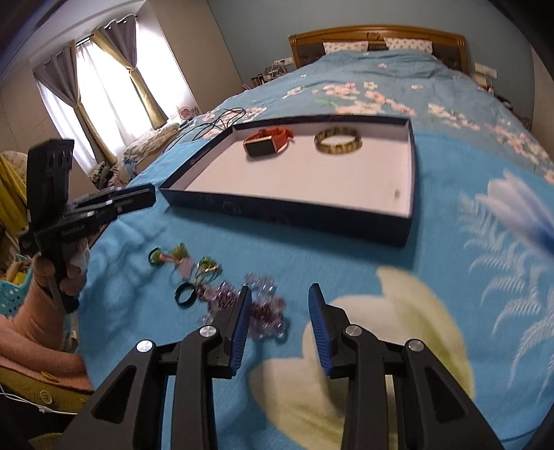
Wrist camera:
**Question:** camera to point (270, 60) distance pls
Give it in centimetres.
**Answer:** Looks like 190.0cm.

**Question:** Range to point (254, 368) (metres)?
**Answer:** Somewhere near 0.115m.

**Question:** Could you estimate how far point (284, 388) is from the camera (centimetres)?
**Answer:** Looks like 10.2cm.

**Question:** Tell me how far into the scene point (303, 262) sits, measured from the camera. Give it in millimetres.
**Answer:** Approximately 155mm.

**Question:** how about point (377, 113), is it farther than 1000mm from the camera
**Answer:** nope

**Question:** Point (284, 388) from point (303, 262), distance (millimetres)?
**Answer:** Best guess: 89mm.

